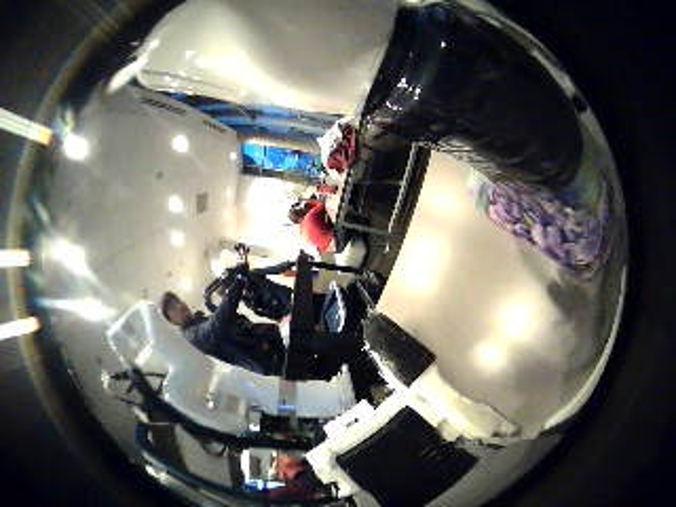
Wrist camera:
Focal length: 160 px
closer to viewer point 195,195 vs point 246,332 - point 246,332
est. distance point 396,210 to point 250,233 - 5.70 m
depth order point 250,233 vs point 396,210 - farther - point 250,233
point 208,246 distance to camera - 4.18 m
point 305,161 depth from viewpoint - 5.51 m
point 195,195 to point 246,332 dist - 4.58 m
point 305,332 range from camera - 0.57 m
